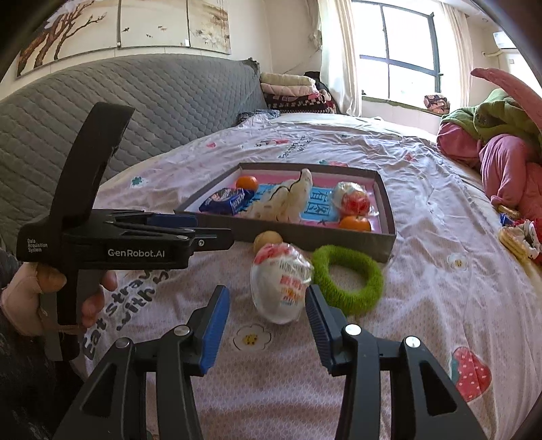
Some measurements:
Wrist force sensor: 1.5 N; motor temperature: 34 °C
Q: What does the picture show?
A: A black gripper reaches toward a wrapped item on a bed, beside a tray of small objects.
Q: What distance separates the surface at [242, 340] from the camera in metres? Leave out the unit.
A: 0.158
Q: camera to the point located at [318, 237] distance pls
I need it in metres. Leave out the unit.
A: 0.225
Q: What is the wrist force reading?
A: 1.5 N
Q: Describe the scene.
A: A hand holds a black gripper device over a bed with a pale, patterned sheet. A dark-rimmed tray on the bed holds several small items, with a wrapped red-and-white item and a curved green object in front of it. Behind are a grey headboard, a stack of folded fabric and a bright window with pale curtains.
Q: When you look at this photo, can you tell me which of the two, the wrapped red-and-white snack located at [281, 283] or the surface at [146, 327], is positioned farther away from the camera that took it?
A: surface at [146, 327]
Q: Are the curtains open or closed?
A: The curtains are open.
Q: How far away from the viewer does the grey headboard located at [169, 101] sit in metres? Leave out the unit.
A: 0.779
